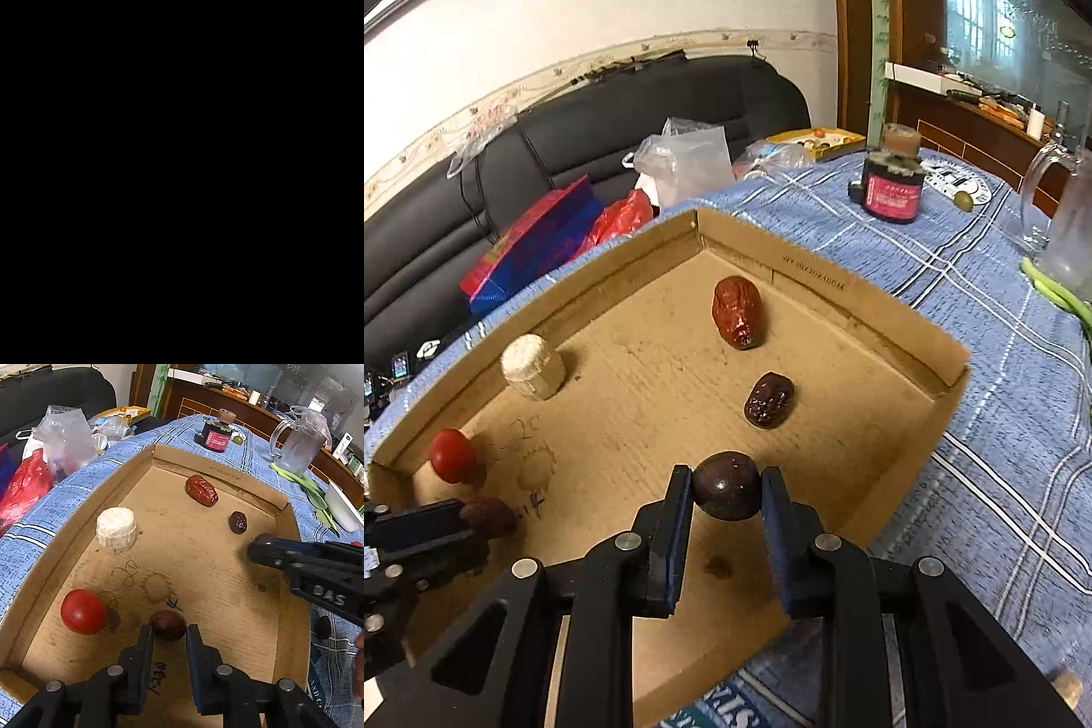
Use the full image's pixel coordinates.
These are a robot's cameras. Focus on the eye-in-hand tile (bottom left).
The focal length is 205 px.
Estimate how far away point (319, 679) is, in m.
0.153
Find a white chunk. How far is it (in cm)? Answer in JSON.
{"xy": [116, 531], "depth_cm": 15.0}
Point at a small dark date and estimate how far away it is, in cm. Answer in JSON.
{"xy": [238, 522], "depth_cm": 20.9}
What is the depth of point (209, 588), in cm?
17.4
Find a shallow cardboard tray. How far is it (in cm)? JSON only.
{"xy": [48, 566], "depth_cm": 12.5}
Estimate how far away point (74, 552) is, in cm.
15.3
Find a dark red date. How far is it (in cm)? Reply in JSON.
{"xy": [168, 624], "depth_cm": 12.4}
